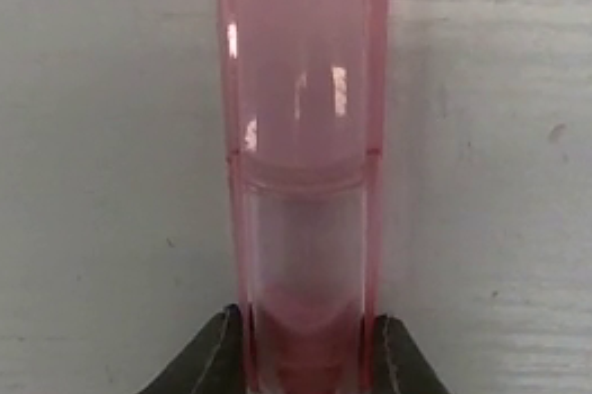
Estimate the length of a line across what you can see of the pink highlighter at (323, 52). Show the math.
Actual size ≈ 2.6 cm
Opposite edges: (221, 52), (386, 52)
Size in pixels = 386 − 221 = 165 px
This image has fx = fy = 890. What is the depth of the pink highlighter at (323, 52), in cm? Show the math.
Depth = focal length × actual size / size in pixels = 890 × 2.6 / 165 = 14.0 cm
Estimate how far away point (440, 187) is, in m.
0.146
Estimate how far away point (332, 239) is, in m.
0.140
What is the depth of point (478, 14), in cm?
14.2
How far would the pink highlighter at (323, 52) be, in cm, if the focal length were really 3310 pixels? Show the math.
Depth = focal length × actual size / size in pixels = 3310 × 2.6 / 165 = 52.2 cm
